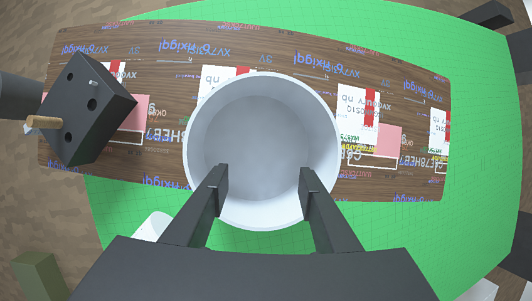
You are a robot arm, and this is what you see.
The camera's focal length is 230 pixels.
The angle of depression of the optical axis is 83 deg.
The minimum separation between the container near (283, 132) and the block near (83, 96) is 9.3 centimetres.
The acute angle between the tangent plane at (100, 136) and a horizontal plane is 90 deg.
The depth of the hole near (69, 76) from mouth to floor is 0.5 centimetres.
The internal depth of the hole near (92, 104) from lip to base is 0.8 centimetres.
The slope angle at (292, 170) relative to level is 0 deg.
